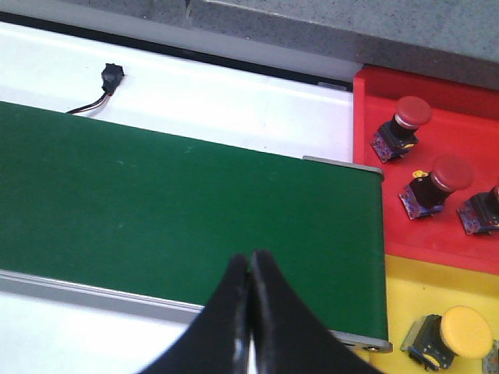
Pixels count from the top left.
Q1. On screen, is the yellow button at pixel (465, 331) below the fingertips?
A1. Yes.

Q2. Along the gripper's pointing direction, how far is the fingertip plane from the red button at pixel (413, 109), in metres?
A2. Roughly 0.297 m.

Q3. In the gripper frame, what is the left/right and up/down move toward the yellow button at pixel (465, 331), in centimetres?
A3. Go 15.5 cm right and 13.3 cm down.

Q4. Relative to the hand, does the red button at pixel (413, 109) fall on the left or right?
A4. For the red button at pixel (413, 109), it's right.

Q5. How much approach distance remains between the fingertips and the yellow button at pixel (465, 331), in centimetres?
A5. Roughly 12.9 cm ahead of the tips.

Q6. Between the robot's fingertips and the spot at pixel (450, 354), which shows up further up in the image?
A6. In the image, the robot's fingertips appear further up.

